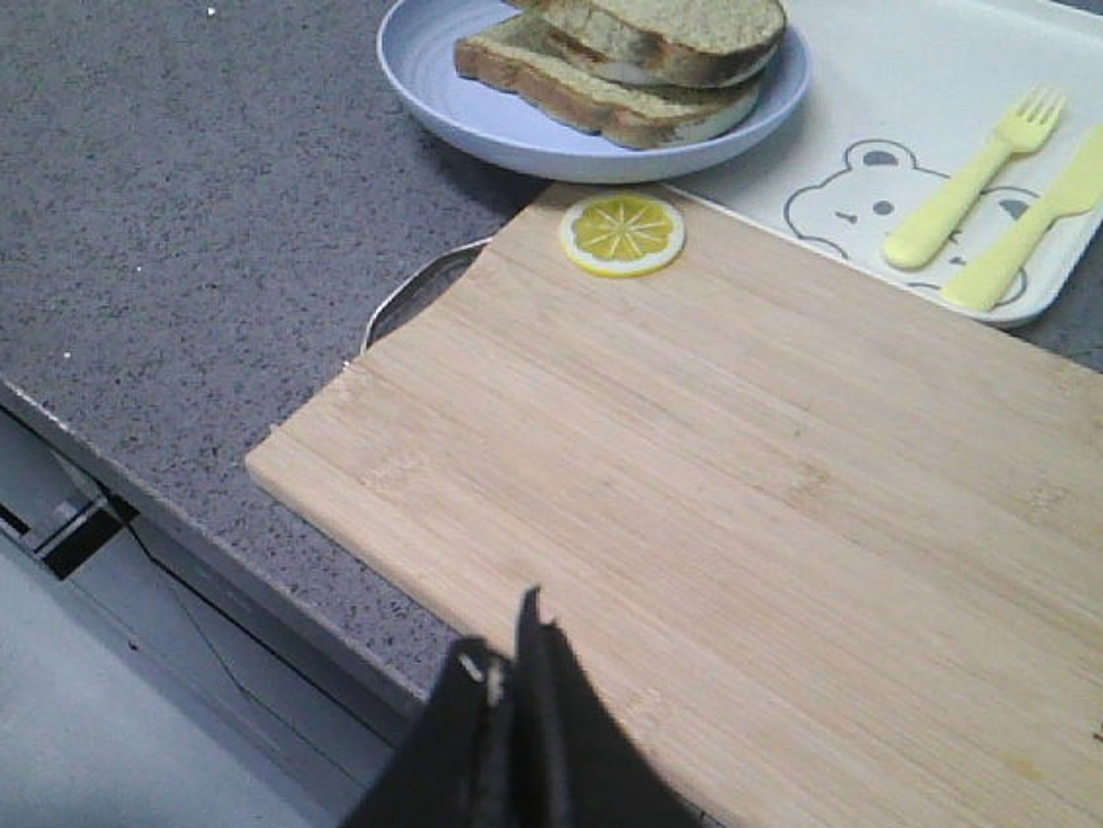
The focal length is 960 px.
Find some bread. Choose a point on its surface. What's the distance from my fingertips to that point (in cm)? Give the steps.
Where the fingertips would meet: at (517, 708), depth ≈ 11.7 cm
Bread: at (513, 57), depth ≈ 49.5 cm
Forward = object depth - fingertip depth = 49.5 - 11.7 = 37.8 cm
Right of the fingertips ≈ 0.8 cm
Down from the fingertips ≈ -23.1 cm
Distance = √(forward² + right² + down²) = √(37.8² + 0.8² + (-23.1)²) = 44.3 cm
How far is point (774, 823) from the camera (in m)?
0.29
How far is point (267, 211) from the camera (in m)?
0.50
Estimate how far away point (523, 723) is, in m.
0.09
